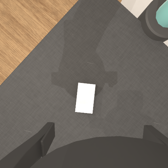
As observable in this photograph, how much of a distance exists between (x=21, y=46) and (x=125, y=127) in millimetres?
1122

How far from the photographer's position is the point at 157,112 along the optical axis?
0.243 metres

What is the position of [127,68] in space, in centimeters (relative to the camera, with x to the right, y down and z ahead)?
(9.8, -3.6, 24.1)

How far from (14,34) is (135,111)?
121.1cm

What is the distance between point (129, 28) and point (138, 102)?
6.65 inches

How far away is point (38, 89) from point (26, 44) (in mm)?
971

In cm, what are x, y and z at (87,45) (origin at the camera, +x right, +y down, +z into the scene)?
(0.7, -8.8, 23.9)

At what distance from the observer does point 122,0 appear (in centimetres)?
58.4

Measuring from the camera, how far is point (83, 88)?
0.219 meters

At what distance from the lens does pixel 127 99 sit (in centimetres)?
24.1

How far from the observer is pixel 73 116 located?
237 millimetres

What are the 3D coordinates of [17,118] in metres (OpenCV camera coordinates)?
(-0.147, 0.076, 0.233)

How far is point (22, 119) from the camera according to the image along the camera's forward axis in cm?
23.4

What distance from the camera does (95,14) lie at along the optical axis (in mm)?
239

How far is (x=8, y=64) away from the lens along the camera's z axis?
39.37 inches

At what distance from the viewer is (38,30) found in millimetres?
1010

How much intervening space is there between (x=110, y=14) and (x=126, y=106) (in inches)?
8.27
